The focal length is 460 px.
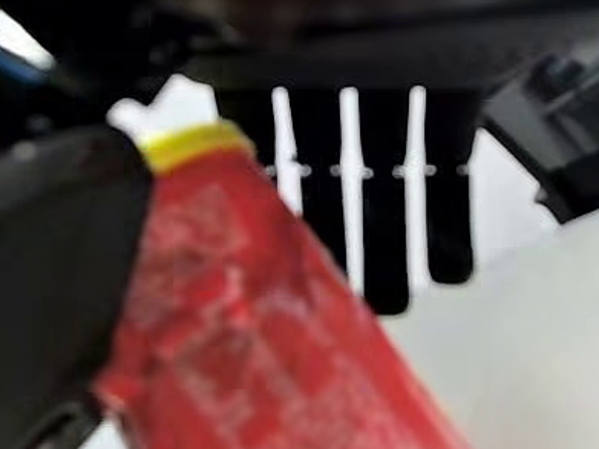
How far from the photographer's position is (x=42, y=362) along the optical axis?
0.08 meters

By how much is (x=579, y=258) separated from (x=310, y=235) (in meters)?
0.42

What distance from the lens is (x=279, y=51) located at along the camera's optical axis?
0.07 meters

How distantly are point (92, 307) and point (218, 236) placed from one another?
2.4 centimetres

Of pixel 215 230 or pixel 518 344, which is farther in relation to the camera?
pixel 518 344

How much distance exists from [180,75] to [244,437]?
0.205 ft

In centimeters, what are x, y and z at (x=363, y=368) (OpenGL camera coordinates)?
(1.3, -2.8, -9.1)

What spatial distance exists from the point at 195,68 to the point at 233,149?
24mm

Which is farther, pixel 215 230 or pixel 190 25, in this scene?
pixel 215 230

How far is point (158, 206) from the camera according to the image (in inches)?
3.60

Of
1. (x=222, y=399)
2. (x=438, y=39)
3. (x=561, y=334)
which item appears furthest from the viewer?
(x=561, y=334)

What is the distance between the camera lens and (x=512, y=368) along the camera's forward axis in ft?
1.15

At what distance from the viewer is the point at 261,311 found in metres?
0.09

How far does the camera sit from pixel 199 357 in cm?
8.6

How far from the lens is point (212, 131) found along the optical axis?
10.1 cm

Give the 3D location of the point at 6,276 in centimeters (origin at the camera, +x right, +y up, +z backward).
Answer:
(-3.5, -0.6, -6.3)

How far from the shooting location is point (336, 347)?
0.09 metres

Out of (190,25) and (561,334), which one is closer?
(190,25)

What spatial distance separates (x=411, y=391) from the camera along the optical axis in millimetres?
95

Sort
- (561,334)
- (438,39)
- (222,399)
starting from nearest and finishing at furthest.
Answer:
(438,39)
(222,399)
(561,334)

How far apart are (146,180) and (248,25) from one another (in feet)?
0.09

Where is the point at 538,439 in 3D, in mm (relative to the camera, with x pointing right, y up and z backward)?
(138, -124, -260)
